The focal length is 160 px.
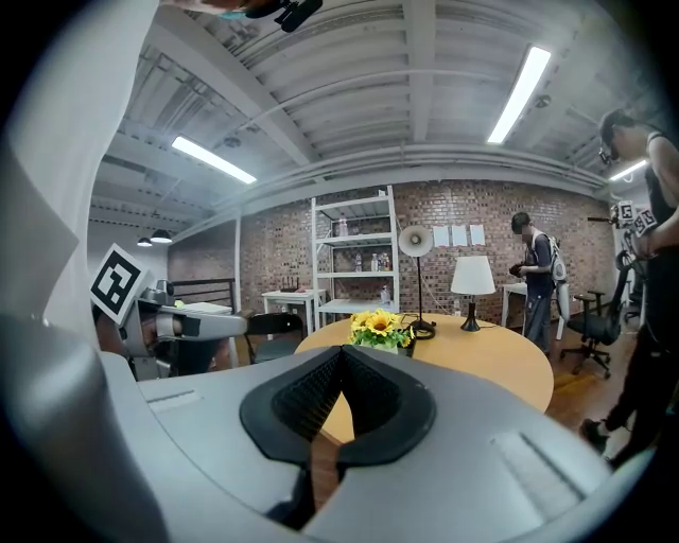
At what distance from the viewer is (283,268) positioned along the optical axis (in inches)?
109.97

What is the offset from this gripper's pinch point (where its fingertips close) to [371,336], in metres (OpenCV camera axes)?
(0.092, 0.146, 0.323)

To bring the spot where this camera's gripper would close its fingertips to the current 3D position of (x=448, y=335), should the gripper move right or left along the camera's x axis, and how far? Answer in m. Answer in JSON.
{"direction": "right", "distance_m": 0.495}

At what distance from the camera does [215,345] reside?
156 mm

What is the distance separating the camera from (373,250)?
231.9 cm

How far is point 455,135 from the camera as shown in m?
1.65

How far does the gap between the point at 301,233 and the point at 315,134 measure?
157.5 cm

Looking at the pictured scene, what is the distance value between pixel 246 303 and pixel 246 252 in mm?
1081

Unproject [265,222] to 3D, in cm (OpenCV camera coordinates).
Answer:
(-150.7, -88.9, 293.5)

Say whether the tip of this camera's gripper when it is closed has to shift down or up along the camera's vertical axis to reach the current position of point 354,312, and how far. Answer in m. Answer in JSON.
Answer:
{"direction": "down", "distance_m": 0.454}

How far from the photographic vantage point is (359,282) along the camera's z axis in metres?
2.38

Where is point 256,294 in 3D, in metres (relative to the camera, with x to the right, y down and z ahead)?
(-1.731, 0.554, 2.988)

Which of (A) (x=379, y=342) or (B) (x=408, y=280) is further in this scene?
(B) (x=408, y=280)

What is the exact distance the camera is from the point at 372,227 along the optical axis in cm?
233.6

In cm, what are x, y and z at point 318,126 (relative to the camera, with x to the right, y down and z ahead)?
(-30.9, -188.5, 173.0)

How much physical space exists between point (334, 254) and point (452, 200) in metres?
1.96

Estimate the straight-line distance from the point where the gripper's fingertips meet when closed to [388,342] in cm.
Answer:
37.9

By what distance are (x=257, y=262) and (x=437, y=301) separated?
324.4 centimetres

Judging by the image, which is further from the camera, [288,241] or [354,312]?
[288,241]

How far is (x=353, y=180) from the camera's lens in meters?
2.43

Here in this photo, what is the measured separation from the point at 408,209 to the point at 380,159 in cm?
82.0

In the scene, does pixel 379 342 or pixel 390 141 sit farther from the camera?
pixel 390 141

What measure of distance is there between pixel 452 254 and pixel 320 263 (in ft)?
6.50

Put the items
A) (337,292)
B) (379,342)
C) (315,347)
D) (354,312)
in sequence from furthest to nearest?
(337,292) → (354,312) → (315,347) → (379,342)

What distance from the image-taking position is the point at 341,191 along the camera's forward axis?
2.50 meters

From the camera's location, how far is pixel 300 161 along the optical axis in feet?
6.67

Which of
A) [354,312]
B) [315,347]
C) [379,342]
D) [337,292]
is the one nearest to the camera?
[379,342]
